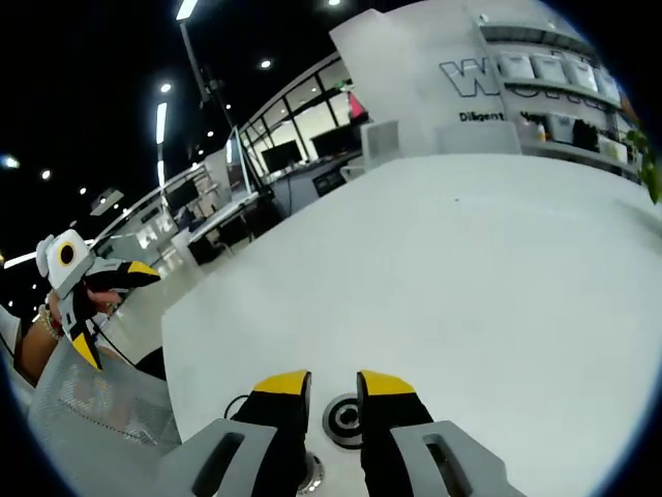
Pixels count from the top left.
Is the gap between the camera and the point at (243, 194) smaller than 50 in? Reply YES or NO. YES.
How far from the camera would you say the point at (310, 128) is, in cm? The point at (310, 128) sits about 346.7 cm away.
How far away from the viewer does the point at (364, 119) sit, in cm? Roughly 205.7 cm.
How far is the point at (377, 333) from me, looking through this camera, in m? Somewhere near 0.204 m.
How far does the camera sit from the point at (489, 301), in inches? It's 7.0 in away.
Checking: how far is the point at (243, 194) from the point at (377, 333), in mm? The distance is about 658 mm.
